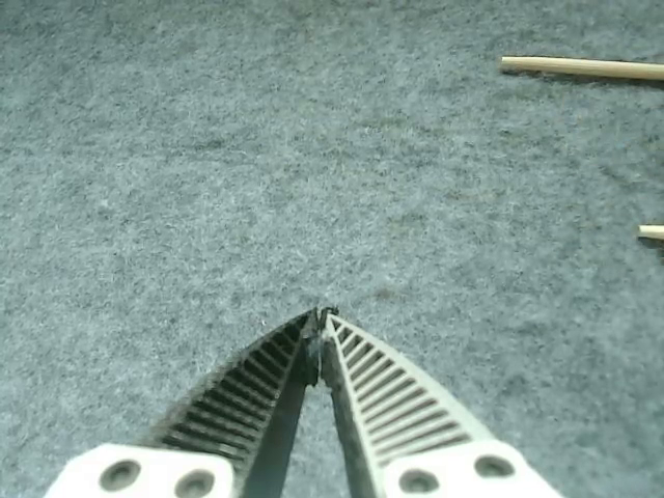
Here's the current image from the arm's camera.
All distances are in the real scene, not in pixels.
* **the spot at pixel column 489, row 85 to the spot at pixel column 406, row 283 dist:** 9.3 centimeters.
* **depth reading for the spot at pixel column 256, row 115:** 21.7 centimeters.
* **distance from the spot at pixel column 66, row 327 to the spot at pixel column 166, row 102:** 11.4 centimeters.
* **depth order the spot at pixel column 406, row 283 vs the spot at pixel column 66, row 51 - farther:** The spot at pixel column 66, row 51.
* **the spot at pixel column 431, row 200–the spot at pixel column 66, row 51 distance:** 22.4 centimeters.
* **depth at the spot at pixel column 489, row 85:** 19.6 centimeters.
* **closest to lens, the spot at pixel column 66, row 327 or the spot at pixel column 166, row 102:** The spot at pixel column 66, row 327.
